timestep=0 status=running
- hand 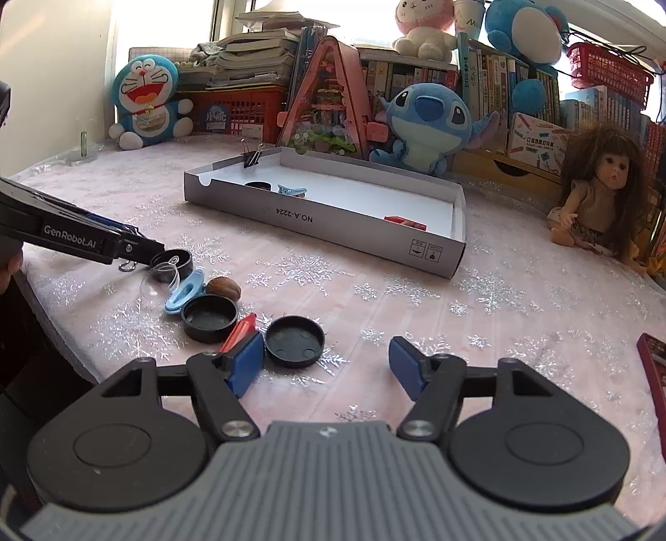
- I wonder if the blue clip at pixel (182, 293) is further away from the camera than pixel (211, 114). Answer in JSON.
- {"result": false}
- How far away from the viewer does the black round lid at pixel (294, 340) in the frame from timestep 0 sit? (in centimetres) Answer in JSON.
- {"result_cm": 17.0}
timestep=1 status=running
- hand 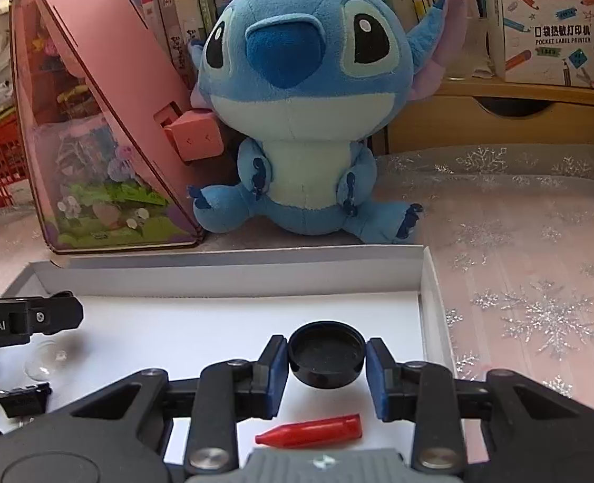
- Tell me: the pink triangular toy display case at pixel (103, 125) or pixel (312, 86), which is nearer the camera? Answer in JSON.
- {"result": "pixel (312, 86)"}
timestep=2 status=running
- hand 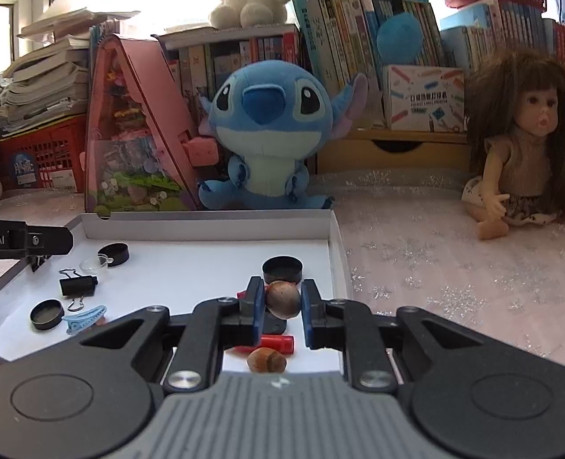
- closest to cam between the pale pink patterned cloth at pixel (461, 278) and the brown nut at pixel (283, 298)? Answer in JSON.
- {"result": "brown nut"}
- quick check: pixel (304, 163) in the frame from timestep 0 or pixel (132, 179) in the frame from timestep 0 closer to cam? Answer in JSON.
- {"result": "pixel (132, 179) in the frame from timestep 0"}
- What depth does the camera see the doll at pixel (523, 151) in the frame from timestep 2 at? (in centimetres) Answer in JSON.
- {"result_cm": 32.2}
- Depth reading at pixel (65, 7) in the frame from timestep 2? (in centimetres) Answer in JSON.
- {"result_cm": 40.7}
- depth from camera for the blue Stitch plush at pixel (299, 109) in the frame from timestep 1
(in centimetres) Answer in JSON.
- {"result_cm": 22.8}
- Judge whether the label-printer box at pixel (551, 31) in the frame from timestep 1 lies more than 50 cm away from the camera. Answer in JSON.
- {"result": false}
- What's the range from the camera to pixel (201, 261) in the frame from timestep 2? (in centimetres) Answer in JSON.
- {"result_cm": 31.1}
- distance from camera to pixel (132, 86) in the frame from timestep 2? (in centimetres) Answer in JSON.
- {"result_cm": 33.6}
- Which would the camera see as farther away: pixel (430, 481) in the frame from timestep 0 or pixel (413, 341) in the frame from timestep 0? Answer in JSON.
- {"result": "pixel (413, 341) in the frame from timestep 0"}
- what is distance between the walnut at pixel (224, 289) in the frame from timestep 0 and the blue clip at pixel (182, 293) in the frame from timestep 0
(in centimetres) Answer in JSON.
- {"result_cm": 2.8}
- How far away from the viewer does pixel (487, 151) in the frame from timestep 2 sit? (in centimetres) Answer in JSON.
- {"result_cm": 36.7}
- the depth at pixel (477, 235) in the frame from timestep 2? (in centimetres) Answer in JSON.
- {"result_cm": 32.3}
